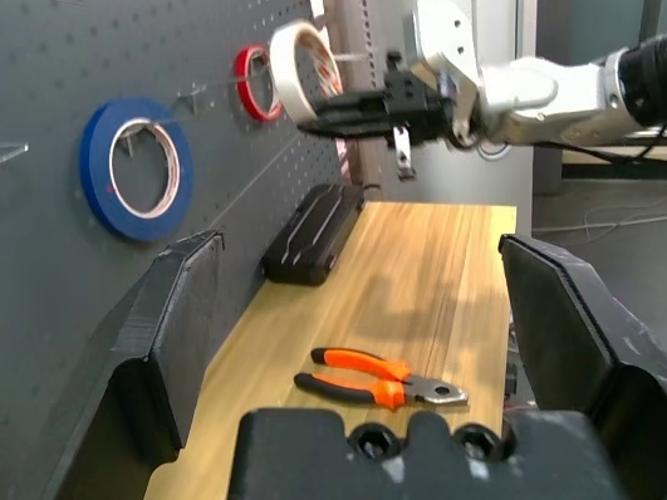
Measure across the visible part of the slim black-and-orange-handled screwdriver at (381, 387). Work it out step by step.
Real span ~ 4.0 cm
Edges: (377, 403), (388, 360)
Span in the image = sqrt((388 - 377)**2 + (403 - 360)**2) = 44 px
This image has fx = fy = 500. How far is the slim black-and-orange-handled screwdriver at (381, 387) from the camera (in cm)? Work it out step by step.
Distance from the camera = focal length * real span / span in the image = 500 * 4.0 / 44 = 45.5 cm
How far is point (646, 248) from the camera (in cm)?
146.3
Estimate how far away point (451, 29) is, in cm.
34.6
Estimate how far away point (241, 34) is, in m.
0.555
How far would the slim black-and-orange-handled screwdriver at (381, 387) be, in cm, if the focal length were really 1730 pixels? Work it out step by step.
Distance from the camera = focal length * real span / span in the image = 1730 * 4.0 / 44 = 157.3 cm
